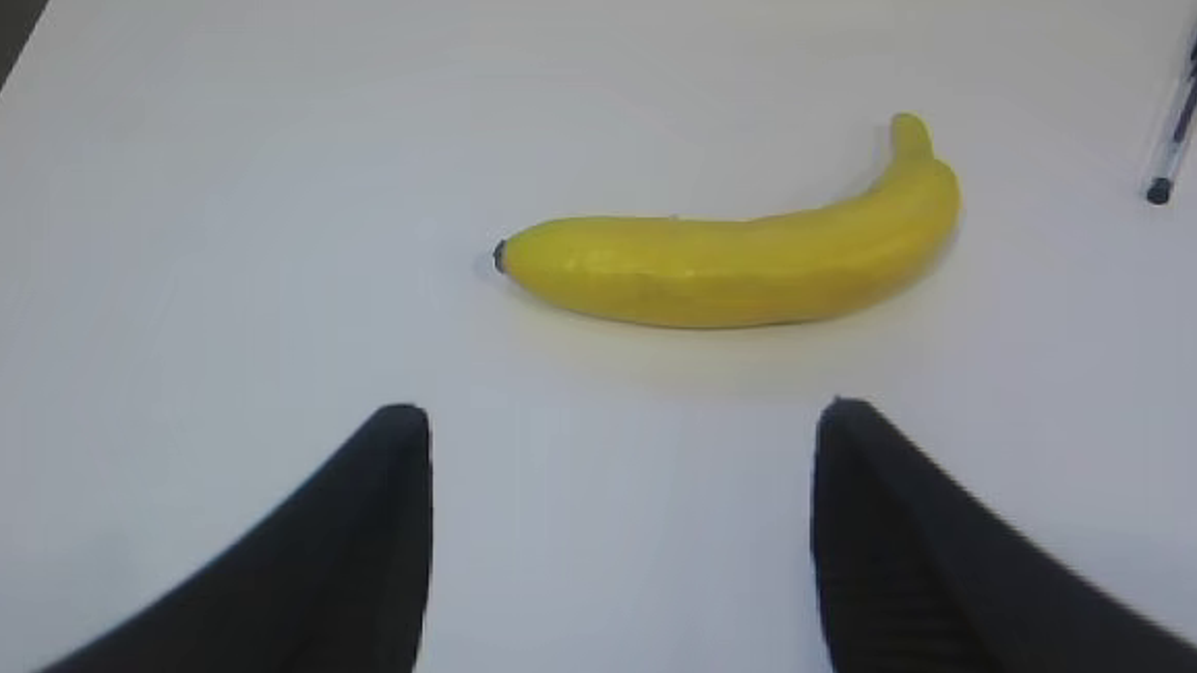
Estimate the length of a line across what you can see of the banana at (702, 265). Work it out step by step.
Real size ~ 16.3 cm
Opposite edges: (563, 308), (957, 188)
Size in pixels = sqrt((957 - 563)**2 + (308 - 188)**2) = 412 px
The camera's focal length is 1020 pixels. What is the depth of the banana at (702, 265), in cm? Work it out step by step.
Depth = focal length * real size / size in pixels = 1020 * 16.3 / 412 = 40.4 cm
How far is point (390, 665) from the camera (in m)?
0.103
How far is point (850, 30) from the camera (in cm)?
50.3
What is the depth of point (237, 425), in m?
0.370
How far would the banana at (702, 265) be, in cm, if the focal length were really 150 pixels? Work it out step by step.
Depth = focal length * real size / size in pixels = 150 * 16.3 / 412 = 5.9 cm
